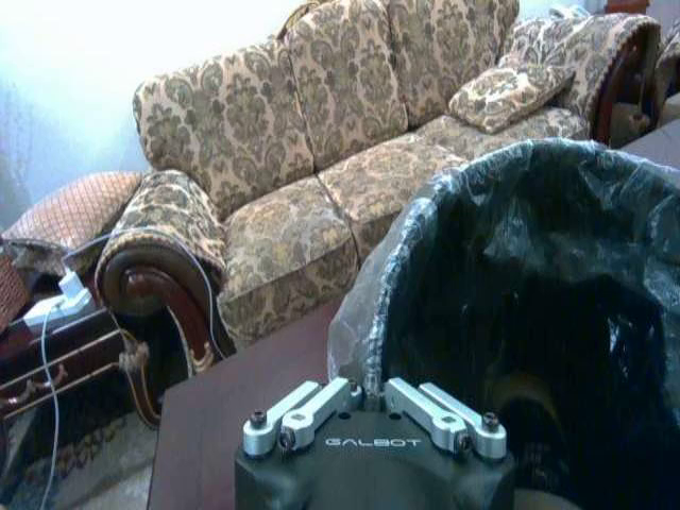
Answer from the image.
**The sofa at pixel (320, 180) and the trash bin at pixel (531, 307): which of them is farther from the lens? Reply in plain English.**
Of the sofa at pixel (320, 180) and the trash bin at pixel (531, 307), the camera is farther from the sofa.

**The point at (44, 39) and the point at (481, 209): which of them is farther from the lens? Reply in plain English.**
Of the point at (44, 39) and the point at (481, 209), the camera is farther from the point at (44, 39).

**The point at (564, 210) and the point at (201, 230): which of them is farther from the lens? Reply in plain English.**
Of the point at (564, 210) and the point at (201, 230), the camera is farther from the point at (201, 230).

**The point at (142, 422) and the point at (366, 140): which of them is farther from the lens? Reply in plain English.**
Of the point at (142, 422) and the point at (366, 140), the camera is farther from the point at (366, 140).

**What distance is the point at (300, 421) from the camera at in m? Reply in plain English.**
As far as I can tell, the point at (300, 421) is 0.14 m from the camera.

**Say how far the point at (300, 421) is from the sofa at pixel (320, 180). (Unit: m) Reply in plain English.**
A string stretched from the point at (300, 421) to the sofa at pixel (320, 180) would measure 1.59 m.

